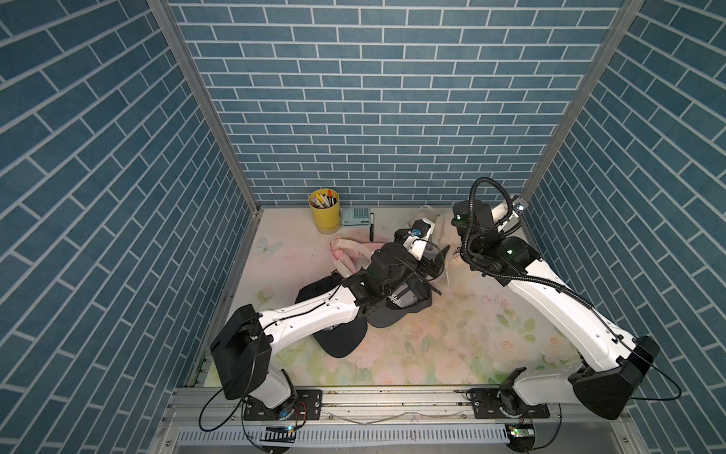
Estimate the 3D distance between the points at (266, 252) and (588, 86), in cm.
122.0
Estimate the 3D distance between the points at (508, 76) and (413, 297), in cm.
75.5
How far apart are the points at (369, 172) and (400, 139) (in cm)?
19.0
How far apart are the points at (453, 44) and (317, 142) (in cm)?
53.7
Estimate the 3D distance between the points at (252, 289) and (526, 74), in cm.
113.2
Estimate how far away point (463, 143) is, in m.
1.028
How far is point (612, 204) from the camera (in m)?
0.789
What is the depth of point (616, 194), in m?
0.772
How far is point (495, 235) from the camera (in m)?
0.539
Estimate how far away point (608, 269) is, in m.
0.798
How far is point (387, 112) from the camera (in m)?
0.938
